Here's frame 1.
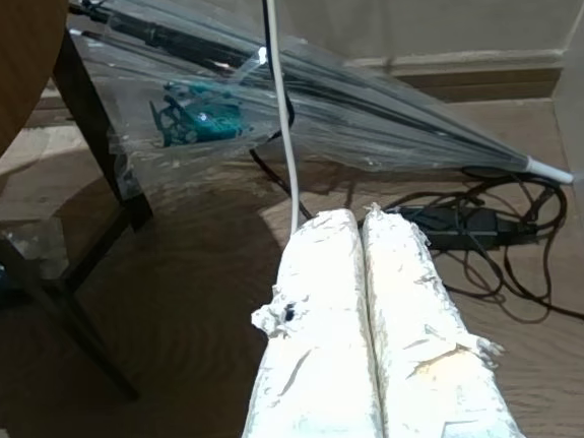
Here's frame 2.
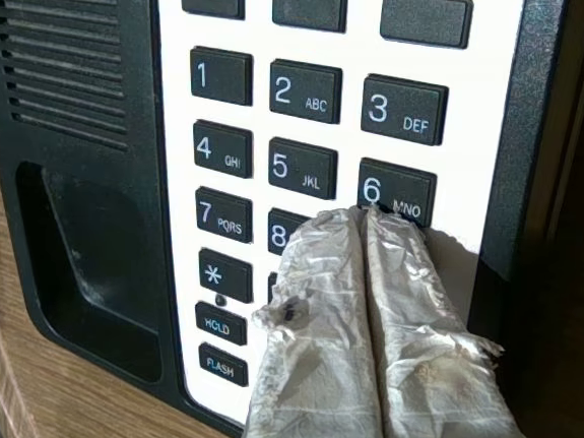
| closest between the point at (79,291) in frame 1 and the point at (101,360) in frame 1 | the point at (101,360) in frame 1 |
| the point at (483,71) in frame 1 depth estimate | 82.1cm |
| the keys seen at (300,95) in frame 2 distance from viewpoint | 12.2cm |
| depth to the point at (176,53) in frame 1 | 72.5cm |
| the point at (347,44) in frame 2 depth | 11.4cm |
